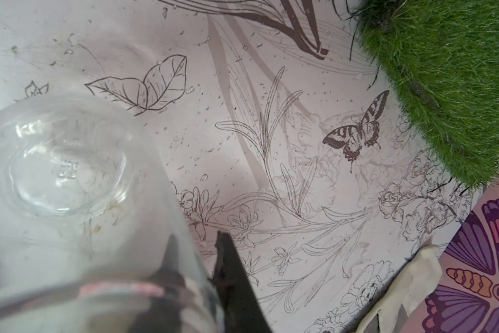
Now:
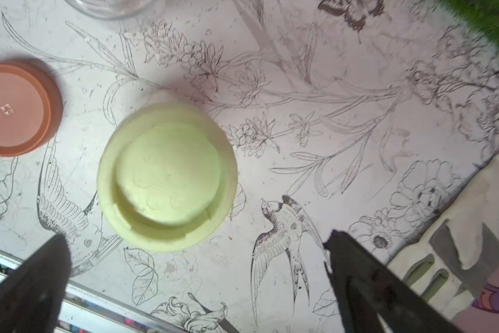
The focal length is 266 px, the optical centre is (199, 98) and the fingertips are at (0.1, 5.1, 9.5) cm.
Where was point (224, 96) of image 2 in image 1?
[211, 243]
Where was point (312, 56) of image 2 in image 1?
[306, 190]
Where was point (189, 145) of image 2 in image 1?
out of view
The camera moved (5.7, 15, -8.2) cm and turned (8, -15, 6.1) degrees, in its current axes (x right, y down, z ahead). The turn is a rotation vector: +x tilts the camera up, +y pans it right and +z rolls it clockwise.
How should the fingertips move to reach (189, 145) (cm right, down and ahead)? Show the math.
In image 1: out of view, so can't triangulate
Depth ≈ 15.9 cm
Right of the camera ≈ -0.6 cm
Down from the camera ≈ 2.6 cm
Offset = (right, down, depth) - fingertips = (-0.6, 2.6, 15.9) - (0.1, 5.1, 9.5) = (-0.7, -2.5, 6.4) cm
Between the fingers? no
